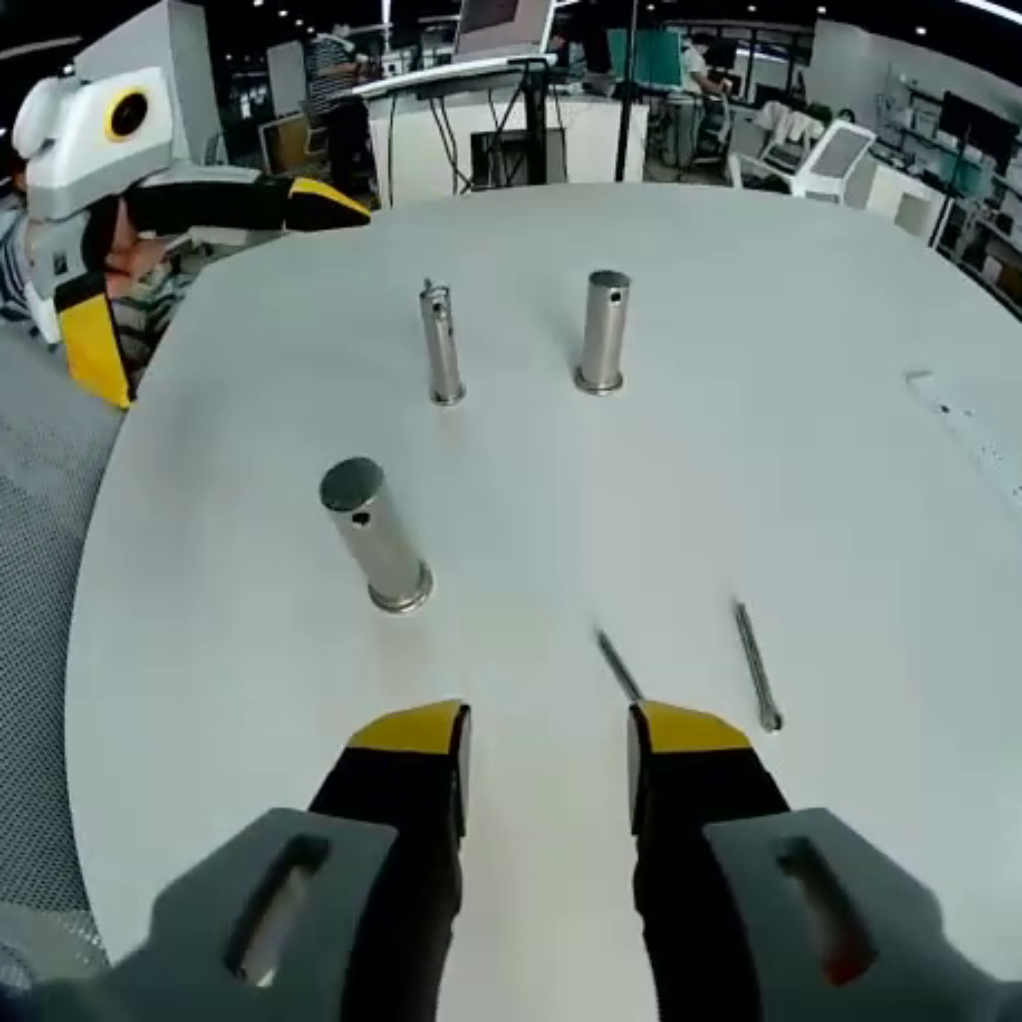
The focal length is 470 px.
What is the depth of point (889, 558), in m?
0.18
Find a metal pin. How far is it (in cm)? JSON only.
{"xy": [353, 487], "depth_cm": 12.4}
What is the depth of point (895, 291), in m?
0.38
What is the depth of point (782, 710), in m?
0.14
